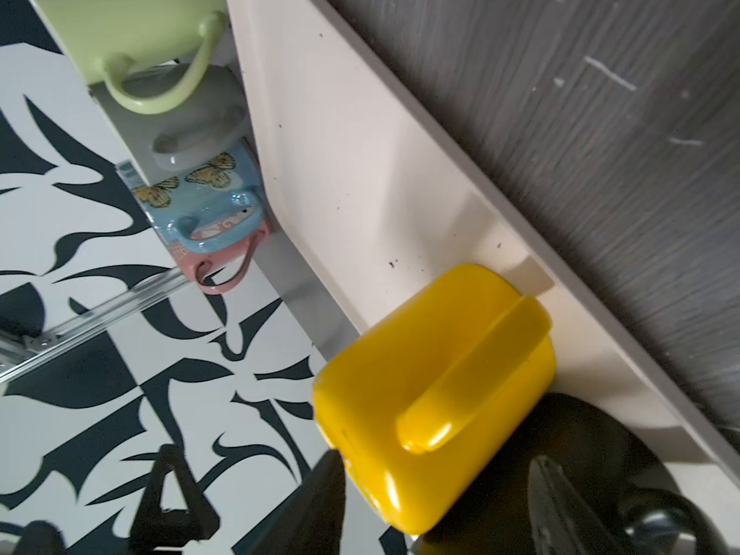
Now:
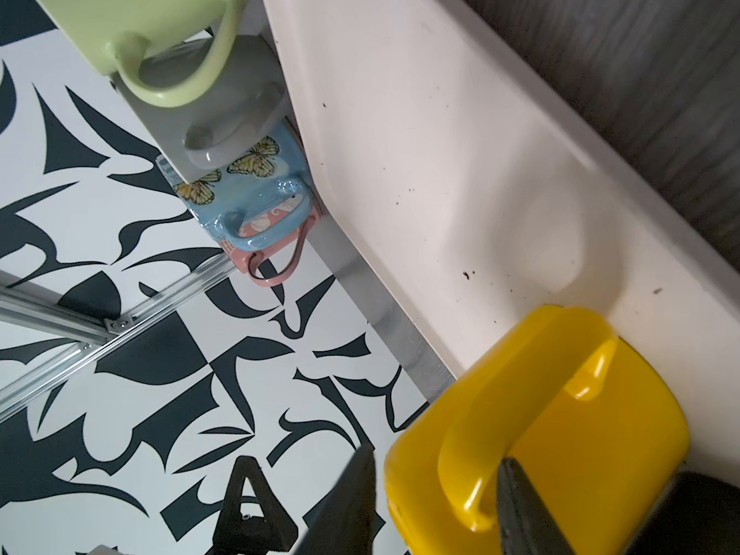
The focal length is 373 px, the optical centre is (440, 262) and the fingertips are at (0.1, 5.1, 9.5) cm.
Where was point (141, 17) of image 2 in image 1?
[131, 40]
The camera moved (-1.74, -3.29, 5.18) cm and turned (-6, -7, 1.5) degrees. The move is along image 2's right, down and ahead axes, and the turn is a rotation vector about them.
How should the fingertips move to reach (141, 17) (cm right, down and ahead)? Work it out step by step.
Same point in image 1: (131, 40)
Lens distortion: small
Corrected for the turn = (131, 40) rotated by (6, 7, -1.5) degrees = (178, 15)
Parallax in x = 178 - 141 = 37 px
Pixels from centre = 178 - 440 = -262 px
Depth = (focal length * move right - pixels from centre * move ahead) / parallax = (373 * (-1.74) - (-262) * 5.18) / 37 = (-649.02 - (-1357.16)) / 37 = 708.14 / 37 = 19.1 cm
Right of the camera ~ -15.3 cm
Down from the camera ~ -11.7 cm
Offset = (right, down, depth) - fingertips = (-15.3, -11.7, 19.1) - (0.1, 5.1, 9.5) = (-15.4, -16.8, 9.6) cm
Between the fingers? no
